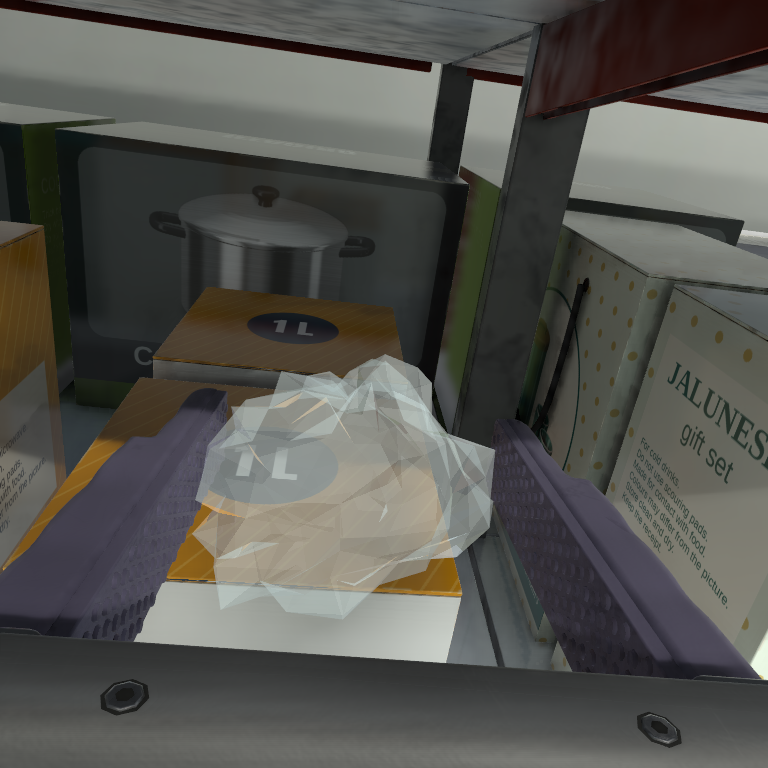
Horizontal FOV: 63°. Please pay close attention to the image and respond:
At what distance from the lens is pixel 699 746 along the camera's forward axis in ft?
0.22

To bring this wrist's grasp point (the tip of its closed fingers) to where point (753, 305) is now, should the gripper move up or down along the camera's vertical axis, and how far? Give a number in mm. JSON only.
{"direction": "up", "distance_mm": 59}

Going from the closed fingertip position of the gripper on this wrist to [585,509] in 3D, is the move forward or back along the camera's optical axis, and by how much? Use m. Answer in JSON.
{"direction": "back", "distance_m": 0.061}

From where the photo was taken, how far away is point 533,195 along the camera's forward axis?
1.517ft

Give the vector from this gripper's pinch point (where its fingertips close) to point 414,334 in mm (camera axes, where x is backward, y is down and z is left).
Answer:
(-490, -74, -42)

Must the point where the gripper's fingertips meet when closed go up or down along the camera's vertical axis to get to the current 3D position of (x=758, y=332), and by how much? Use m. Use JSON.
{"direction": "up", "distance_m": 0.041}

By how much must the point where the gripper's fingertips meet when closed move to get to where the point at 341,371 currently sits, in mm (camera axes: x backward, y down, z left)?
(-168, -26, 18)

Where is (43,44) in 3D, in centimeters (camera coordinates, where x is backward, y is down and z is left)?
(-166.9, -91.2, 91.5)

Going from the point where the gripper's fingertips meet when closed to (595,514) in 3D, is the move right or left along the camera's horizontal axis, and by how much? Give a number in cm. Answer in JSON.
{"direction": "right", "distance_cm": 5.7}

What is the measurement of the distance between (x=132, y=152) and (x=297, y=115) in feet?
4.20

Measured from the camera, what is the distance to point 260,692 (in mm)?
68

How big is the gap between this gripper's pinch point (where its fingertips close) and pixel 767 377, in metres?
0.18

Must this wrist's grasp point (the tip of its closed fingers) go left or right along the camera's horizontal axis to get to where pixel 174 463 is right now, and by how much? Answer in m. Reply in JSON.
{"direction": "left", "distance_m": 0.041}

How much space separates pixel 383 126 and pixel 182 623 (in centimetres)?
178.6

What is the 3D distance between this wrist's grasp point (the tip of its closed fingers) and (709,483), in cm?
19.0

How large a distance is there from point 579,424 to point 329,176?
358 millimetres

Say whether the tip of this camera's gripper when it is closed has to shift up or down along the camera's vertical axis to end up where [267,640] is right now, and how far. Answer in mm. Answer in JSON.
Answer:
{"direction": "down", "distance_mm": 72}

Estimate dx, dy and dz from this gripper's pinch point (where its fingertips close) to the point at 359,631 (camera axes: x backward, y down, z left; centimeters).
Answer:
(-1.1, 6.9, 0.1)

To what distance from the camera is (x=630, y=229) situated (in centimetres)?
53.6

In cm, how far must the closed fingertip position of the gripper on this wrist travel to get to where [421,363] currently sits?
50.9
